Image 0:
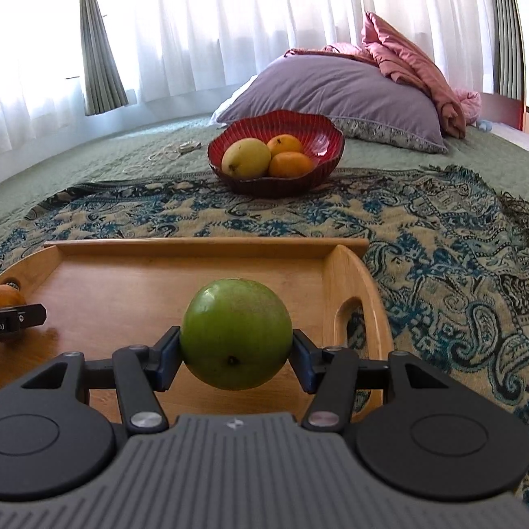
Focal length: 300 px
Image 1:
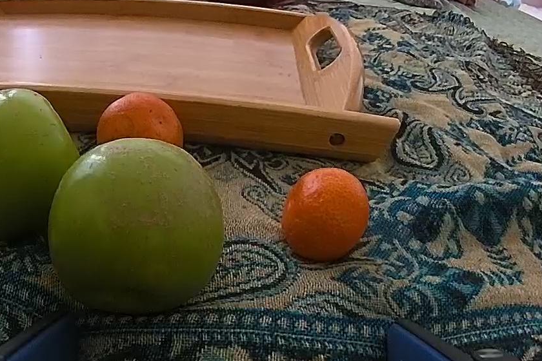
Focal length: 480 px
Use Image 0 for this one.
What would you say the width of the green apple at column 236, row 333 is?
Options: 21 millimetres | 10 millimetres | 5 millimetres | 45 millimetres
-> 45 millimetres
